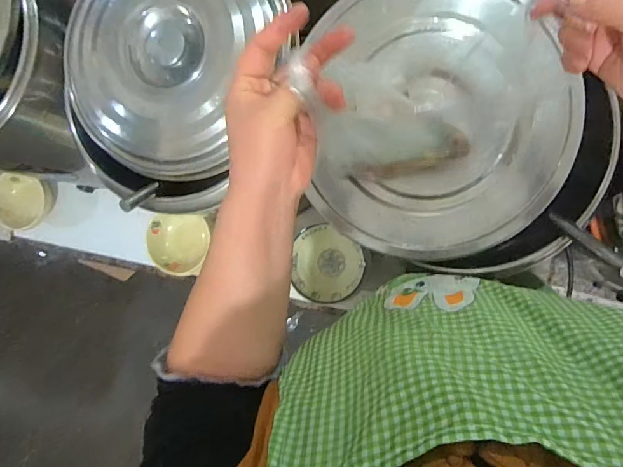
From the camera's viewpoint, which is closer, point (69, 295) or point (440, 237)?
point (440, 237)

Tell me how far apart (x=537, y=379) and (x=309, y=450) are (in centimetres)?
14.3

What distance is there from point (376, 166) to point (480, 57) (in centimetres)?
20.4

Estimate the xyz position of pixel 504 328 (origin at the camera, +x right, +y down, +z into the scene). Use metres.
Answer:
(0.140, 0.069, 0.299)

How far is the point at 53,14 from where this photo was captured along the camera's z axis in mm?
710

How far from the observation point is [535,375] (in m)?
0.25

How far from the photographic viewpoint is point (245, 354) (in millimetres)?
361

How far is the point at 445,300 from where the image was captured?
0.35 meters

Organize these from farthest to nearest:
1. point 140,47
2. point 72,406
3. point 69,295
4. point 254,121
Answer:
point 72,406 > point 69,295 > point 140,47 > point 254,121

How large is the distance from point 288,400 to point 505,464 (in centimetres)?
15.0

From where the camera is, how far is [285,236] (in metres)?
0.36

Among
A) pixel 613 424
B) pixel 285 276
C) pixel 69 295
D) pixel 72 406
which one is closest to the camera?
pixel 613 424

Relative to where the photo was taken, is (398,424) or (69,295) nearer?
(398,424)

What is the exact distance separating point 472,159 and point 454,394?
0.39 m

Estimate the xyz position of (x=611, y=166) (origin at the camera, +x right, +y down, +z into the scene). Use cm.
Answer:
(37.3, -8.4, 50.7)

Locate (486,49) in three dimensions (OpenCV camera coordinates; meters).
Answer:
(0.221, -0.233, 0.527)

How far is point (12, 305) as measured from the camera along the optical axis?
161.8 centimetres

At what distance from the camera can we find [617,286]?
85.5cm

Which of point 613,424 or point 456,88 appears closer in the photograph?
point 613,424

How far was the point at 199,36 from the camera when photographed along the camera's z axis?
0.61 meters

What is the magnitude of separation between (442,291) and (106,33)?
591 mm

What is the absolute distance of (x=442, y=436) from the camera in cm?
20.0

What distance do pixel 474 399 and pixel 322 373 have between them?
123 millimetres
